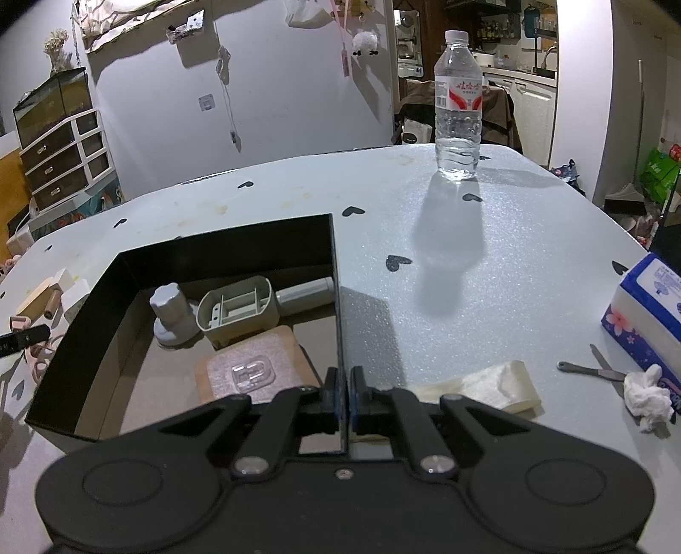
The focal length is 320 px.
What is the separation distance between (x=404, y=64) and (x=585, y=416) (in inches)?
157.70

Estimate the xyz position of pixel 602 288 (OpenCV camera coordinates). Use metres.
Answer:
(0.245, -0.007, 0.231)

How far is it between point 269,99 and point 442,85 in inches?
31.65

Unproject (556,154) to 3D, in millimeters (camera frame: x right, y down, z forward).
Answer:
(1201, -814, 1392)

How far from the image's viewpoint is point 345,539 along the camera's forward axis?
0.124 feet

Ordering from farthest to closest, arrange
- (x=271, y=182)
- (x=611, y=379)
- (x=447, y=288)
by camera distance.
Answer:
(x=271, y=182)
(x=447, y=288)
(x=611, y=379)

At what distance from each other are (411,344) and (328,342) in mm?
58

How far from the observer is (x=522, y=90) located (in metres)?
1.502

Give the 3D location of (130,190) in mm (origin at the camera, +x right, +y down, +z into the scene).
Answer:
(-895, -434, 1031)

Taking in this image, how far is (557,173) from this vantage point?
4.487ft

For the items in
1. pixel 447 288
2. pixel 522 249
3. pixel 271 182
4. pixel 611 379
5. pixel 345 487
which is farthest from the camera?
pixel 271 182

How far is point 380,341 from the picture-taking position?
0.220m

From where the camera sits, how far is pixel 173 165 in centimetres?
101.3

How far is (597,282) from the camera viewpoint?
0.782ft

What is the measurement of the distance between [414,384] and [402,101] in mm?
1041

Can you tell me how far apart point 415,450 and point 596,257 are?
1.109 ft

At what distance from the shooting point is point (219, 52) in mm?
774

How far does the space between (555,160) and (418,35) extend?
2.101 metres

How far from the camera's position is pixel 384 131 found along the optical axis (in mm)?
1050

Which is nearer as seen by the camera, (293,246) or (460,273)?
(293,246)

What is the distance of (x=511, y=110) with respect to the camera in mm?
904

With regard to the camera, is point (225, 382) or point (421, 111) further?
point (421, 111)

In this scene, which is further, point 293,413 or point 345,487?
point 293,413
